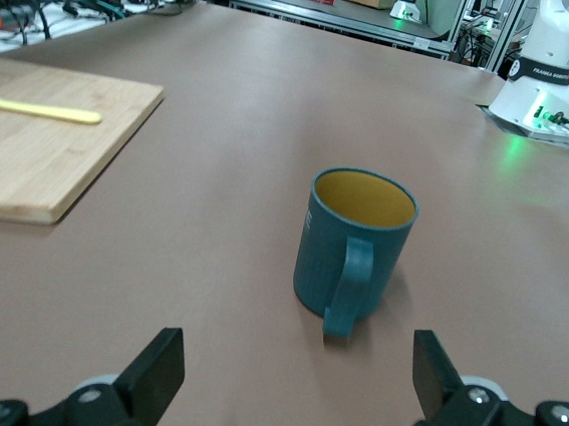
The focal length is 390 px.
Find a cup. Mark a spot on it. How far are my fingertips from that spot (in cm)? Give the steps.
Where the fingertips would meet: at (299, 336), depth: about 16.4 cm
Cup: at (368, 231), depth: about 25.1 cm
Ahead = object depth - fingertip depth = 25.1 - 16.4 = 8.7 cm
Right of the fingertips: about 3.9 cm
Down from the fingertips: about -3.6 cm
Straight-line distance = sqrt(ahead^2 + right^2 + down^2) = sqrt(8.7^2 + 3.9^2 + (-3.6)^2) = 10.2 cm
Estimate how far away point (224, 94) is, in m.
0.674
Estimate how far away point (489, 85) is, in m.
1.301
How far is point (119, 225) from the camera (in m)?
0.338
